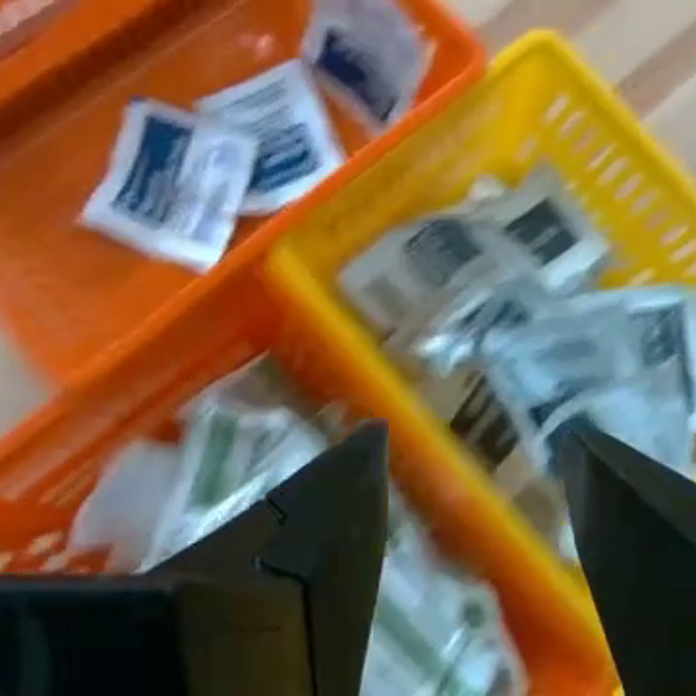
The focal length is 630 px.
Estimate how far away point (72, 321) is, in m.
0.21
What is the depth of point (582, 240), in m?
0.23
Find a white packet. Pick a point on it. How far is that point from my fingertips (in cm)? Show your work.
Where the fingertips would meet: pixel (482, 463), depth ≈ 11.0 cm
White packet: pixel (163, 203), depth ≈ 21.9 cm
Ahead = object depth − fingertip depth = 21.9 − 11.0 = 10.9 cm
Right of the fingertips ≈ -10.2 cm
Down from the fingertips ≈ -7.2 cm
Total distance = √(ahead² + right² + down²) = √(10.9² + (-10.2)² + (-7.2)²) = 16.6 cm
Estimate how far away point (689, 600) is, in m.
0.07
